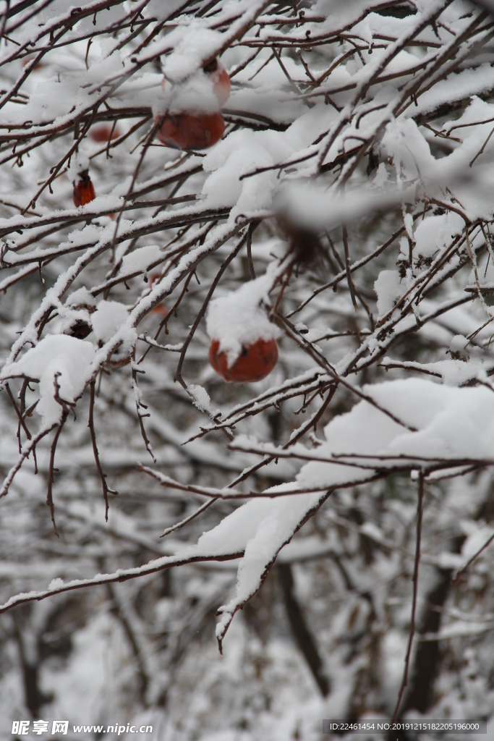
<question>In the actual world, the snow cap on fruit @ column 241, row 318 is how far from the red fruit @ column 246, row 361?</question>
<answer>I get 4.0 centimeters.</answer>
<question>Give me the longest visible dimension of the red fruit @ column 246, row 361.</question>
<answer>Somewhere around 5.3 centimeters.</answer>
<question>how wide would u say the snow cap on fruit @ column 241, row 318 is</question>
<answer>My estimate is 5.4 centimeters.</answer>
